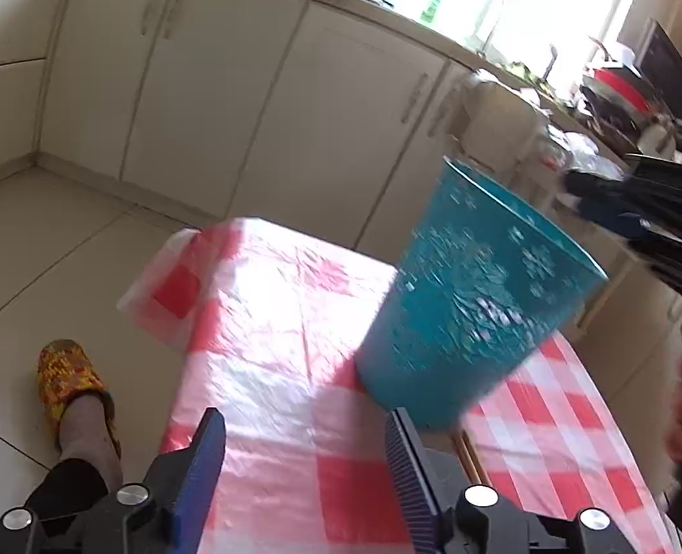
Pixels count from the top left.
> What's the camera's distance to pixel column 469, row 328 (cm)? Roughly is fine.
Approximately 22 centimeters.
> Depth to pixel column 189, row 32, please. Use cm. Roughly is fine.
Approximately 88 centimeters.
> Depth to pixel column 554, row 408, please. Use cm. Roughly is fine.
Approximately 38 centimeters.
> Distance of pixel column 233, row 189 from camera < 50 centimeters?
No.
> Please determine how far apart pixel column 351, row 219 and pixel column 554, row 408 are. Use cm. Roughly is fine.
Approximately 81 centimeters.
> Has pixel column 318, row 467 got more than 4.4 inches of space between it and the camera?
Yes.
